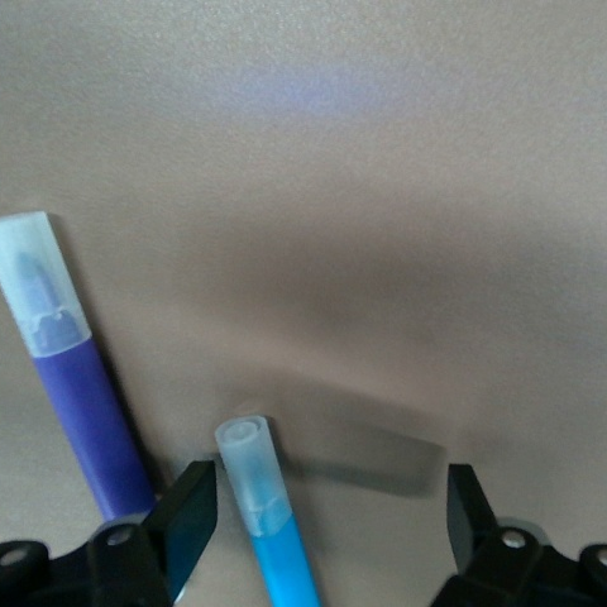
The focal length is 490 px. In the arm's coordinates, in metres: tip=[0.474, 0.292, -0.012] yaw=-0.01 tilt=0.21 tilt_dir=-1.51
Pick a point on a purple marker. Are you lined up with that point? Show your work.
Purple marker: at (20, 247)
Going straight down, the gripper lands at: (336, 483)
Error right in the image ~ -0.074 m
Error up in the image ~ 0.085 m
Image right, in the arm's axes = (cos(yaw), sin(yaw)) = (cos(-0.01), sin(-0.01)) = (1.000, -0.010)
Image up, in the arm's axes = (-sin(yaw), cos(yaw)) = (0.010, 1.000)
Move = error right * image right + error up * image up = -0.074 * (1.000, -0.010) + 0.085 * (0.010, 1.000) = (-0.073, 0.086) m
Target = tip + move = (0.474, 0.292) + (-0.073, 0.086) = (0.401, 0.378) m
Length of the move = sqrt((-0.073)**2 + 0.086**2) = 0.113 m
Lined up (within 0.02 m)? 0.113 >= 0.02, so no
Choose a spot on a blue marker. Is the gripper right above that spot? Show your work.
Blue marker: at (243, 436)
Going straight down, the gripper lands at: (336, 483)
Error right in the image ~ -0.026 m
Error up in the image ~ 0.028 m
Image right, in the arm's axes = (cos(yaw), sin(yaw)) = (cos(-0.01), sin(-0.01)) = (1.000, -0.010)
Image up, in the arm's axes = (-sin(yaw), cos(yaw)) = (0.010, 1.000)
Move = error right * image right + error up * image up = -0.026 * (1.000, -0.010) + 0.028 * (0.010, 1.000) = (-0.026, 0.028) m
Target = tip + move = (0.474, 0.292) + (-0.026, 0.028) = (0.448, 0.320) m
Length of the move = sqrt((-0.026)**2 + 0.028**2) = 0.038 m
Lined up (within 0.02 m)? 0.038 >= 0.02, so no
